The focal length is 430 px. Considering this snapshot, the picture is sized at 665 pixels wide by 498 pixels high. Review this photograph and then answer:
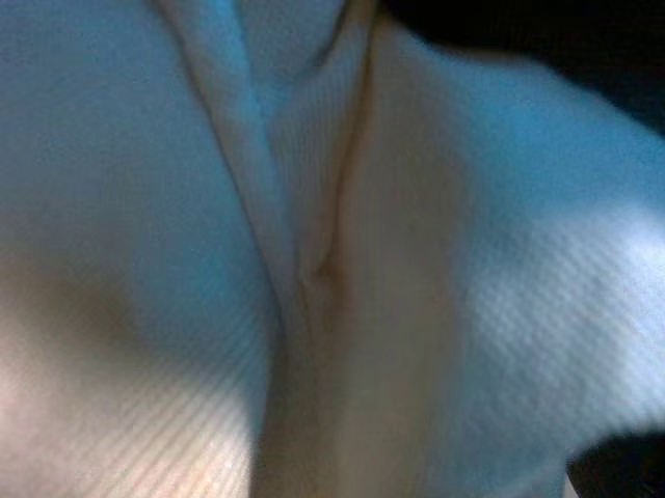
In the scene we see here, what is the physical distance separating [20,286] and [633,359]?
0.102 m

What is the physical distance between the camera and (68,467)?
0.206 feet

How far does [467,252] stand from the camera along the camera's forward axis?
0.226ft

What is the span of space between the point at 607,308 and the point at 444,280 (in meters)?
0.024

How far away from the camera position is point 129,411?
0.064 m

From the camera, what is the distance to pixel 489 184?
0.222 feet

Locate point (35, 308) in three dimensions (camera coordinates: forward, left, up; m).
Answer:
(0.072, 0.052, -0.010)

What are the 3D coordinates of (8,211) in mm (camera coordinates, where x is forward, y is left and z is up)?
(77, 60, 7)

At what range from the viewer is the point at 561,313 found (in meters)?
0.064

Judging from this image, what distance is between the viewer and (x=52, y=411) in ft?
0.213

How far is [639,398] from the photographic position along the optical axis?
0.060 metres

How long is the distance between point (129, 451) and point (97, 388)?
11mm

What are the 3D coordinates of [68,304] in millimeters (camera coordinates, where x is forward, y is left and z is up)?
(72, 46, -10)

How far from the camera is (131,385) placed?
0.216 ft

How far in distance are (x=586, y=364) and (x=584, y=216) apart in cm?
2.2

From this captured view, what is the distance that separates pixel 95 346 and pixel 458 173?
67mm

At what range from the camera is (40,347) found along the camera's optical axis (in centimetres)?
6.9

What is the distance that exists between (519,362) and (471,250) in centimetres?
1.9
